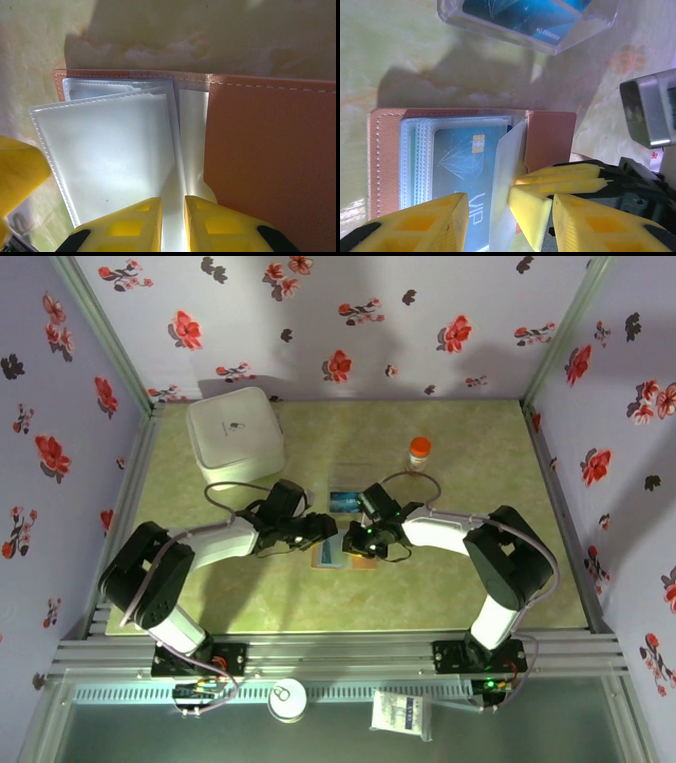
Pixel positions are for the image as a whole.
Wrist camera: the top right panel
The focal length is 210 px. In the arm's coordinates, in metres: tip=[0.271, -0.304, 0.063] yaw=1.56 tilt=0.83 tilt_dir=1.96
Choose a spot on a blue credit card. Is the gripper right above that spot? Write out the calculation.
Blue credit card: at (458, 168)
Spot straight below the gripper: (468, 168)
Offset right in the picture ≈ -0.006 m
Offset up in the picture ≈ 0.002 m
Picture right, in the arm's axes = (cos(yaw), sin(yaw)) = (cos(1.56), sin(1.56)) = (0.011, 1.000)
Picture up, in the arm's axes = (-sin(yaw), cos(yaw)) = (-1.000, 0.011)
Move = offset right * picture right + offset up * picture up = -0.006 * (0.011, 1.000) + 0.002 * (-1.000, 0.011) = (-0.002, -0.006) m
New position = tip + move = (0.271, -0.304) + (-0.002, -0.006) = (0.269, -0.310) m
Distance to move = sqrt((-0.002)^2 + (-0.006)^2) = 0.006 m
Lined up (within 0.02 m)? 0.006 < 0.02, so yes
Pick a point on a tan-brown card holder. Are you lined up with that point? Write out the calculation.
Tan-brown card holder: at (550, 136)
Spot straight below the gripper: (468, 168)
Offset right in the picture ≈ 0.079 m
Offset up in the picture ≈ 0.005 m
Picture right, in the arm's axes = (cos(yaw), sin(yaw)) = (cos(1.56), sin(1.56)) = (0.011, 1.000)
Picture up, in the arm's axes = (-sin(yaw), cos(yaw)) = (-1.000, 0.011)
Move = offset right * picture right + offset up * picture up = 0.079 * (0.011, 1.000) + 0.005 * (-1.000, 0.011) = (-0.004, 0.079) m
New position = tip + move = (0.271, -0.304) + (-0.004, 0.079) = (0.267, -0.225) m
Distance to move = sqrt((-0.004)^2 + 0.079^2) = 0.079 m
Lined up (within 0.02 m)? 0.079 >= 0.02, so no
